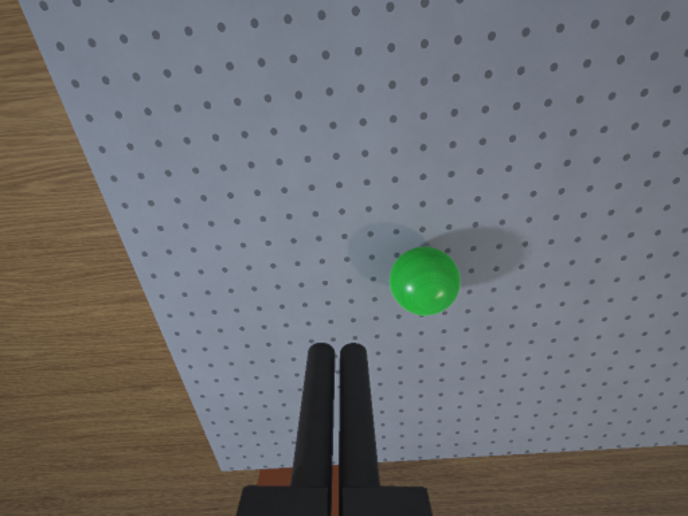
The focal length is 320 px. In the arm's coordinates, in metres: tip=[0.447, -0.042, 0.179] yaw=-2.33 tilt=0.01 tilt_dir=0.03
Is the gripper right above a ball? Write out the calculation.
Ball: pixel (425, 281)
Where the gripper would land: (341, 217)
Error right in the image ≈ 0.073 m
Error up in the image ≈ -0.037 m
Image right, in the arm's axes = (cos(yaw), sin(yaw)) = (cos(-2.33), sin(-2.33)) = (-0.688, -0.725)
Image up, in the arm's axes = (-sin(yaw), cos(yaw)) = (0.725, -0.688)
Move = error right * image right + error up * image up = 0.073 * (-0.688, -0.725) + (-0.037) * (0.725, -0.688) = (-0.077, -0.027) m
New position = tip + move = (0.447, -0.042) + (-0.077, -0.027) = (0.370, -0.069) m
Distance to move = sqrt((-0.077)^2 + (-0.027)^2) = 0.082 m
Lined up (within 0.02 m)? 0.082 >= 0.02, so no
